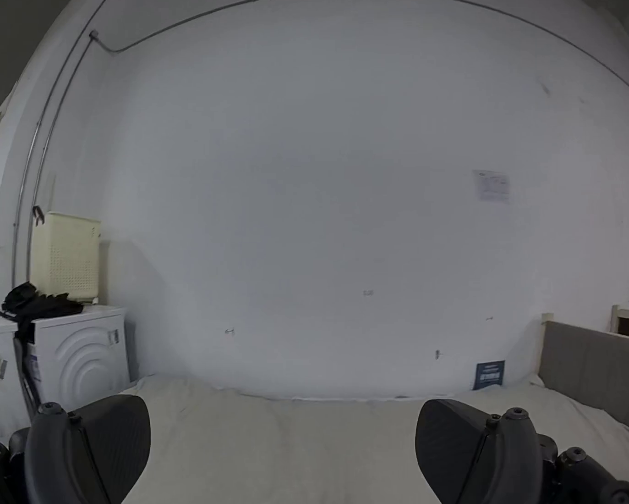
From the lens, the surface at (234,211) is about 1.21 m away.
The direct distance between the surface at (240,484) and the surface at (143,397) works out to 0.63 m.
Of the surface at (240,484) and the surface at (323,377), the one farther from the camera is the surface at (323,377).
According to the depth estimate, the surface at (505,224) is 1.09 m from the camera.
